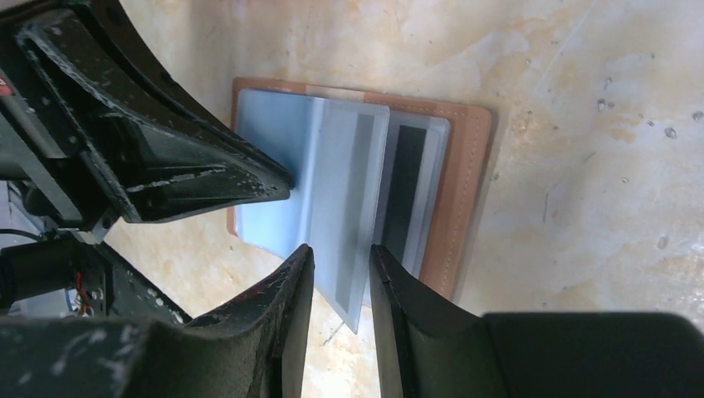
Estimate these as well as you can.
**Question:** Of the two, point (375, 133) and point (261, 346), which is closest to the camera?
**Answer:** point (261, 346)

**Question:** Of the two, point (223, 127) and point (374, 291), which is closest to the camera?
**Answer:** point (374, 291)

**Question:** Of the two, point (642, 126) and point (356, 82), which is closest to the camera?
**Answer:** point (642, 126)

**Question:** Is point (409, 268) at less than 8 centimetres from the camera? True or false?
**Answer:** False.

**Question:** What is the Euclidean distance between point (223, 127) and point (409, 268) (cm)? Number only.
**Answer:** 11.6

